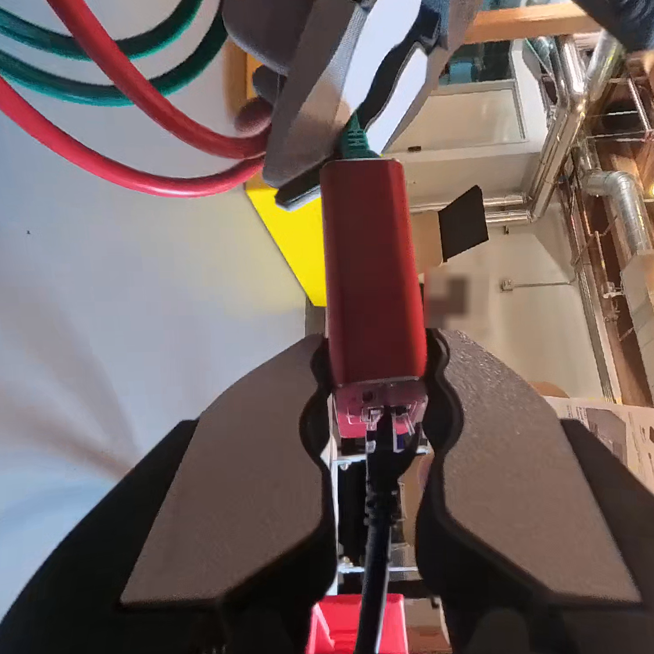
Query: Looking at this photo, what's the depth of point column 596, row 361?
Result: 4.64m
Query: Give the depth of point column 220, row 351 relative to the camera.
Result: 0.30m
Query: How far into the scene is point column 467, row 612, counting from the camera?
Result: 0.07m
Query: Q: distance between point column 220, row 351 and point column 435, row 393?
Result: 0.22m
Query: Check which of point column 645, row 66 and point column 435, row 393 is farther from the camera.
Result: point column 645, row 66
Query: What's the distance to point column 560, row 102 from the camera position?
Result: 4.38m
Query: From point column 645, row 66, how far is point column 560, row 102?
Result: 0.70m
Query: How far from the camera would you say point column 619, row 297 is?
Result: 3.92m
